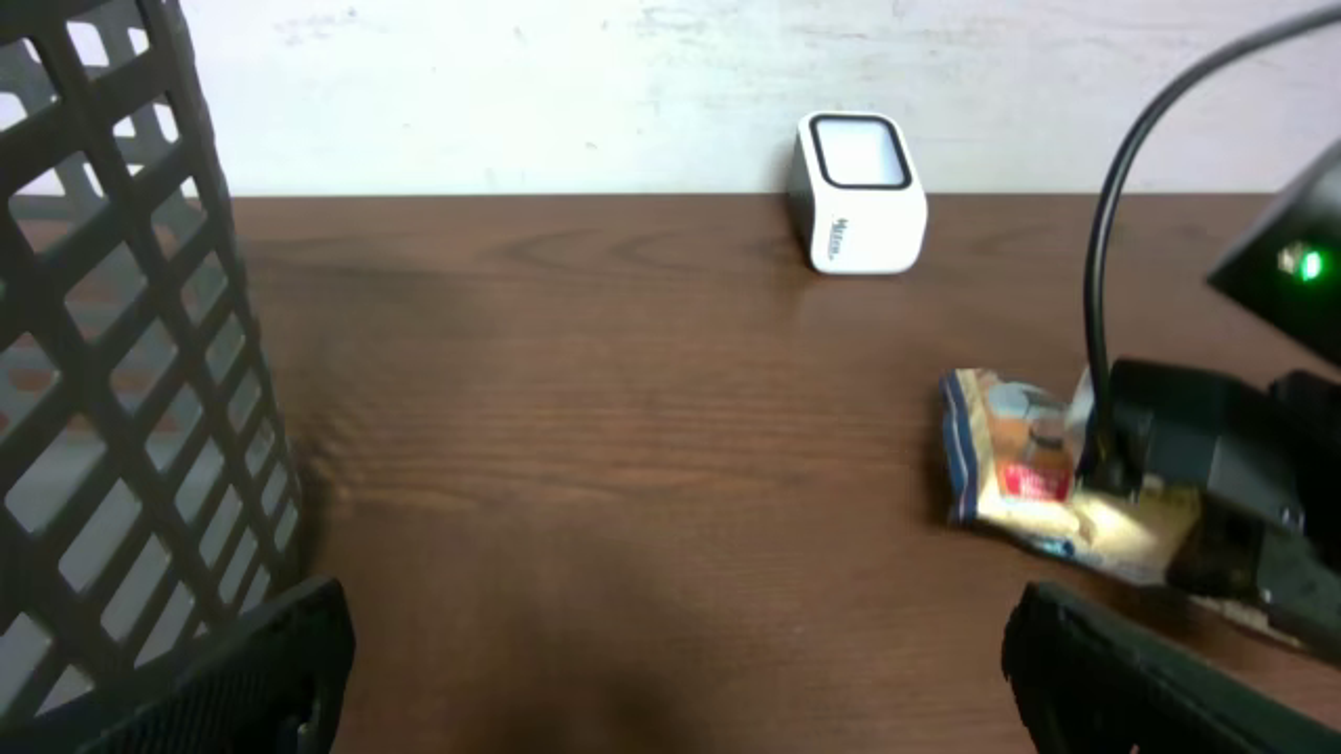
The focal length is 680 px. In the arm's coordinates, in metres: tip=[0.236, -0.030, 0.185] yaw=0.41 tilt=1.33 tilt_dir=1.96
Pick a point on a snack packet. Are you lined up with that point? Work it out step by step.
Snack packet: at (1029, 472)
Where the gripper would land if lowered vertically: below the image
Gap right in the image ~ 0.170 m
Gap up in the image ~ 0.157 m
Image right, in the arm's axes = (cos(yaw), sin(yaw)) = (cos(0.41), sin(0.41)) = (0.917, 0.399)
Image up, in the arm's axes = (-sin(yaw), cos(yaw)) = (-0.399, 0.917)
Move = gap right * image right + gap up * image up = 0.170 * (0.917, 0.399) + 0.157 * (-0.399, 0.917) = (0.093, 0.212) m
Target = tip + move = (0.236, -0.030) + (0.093, 0.212) = (0.329, 0.182) m
Distance to move = sqrt(0.093**2 + 0.212**2) = 0.232 m
Lined up (within 0.02 m)? 0.232 >= 0.02, so no
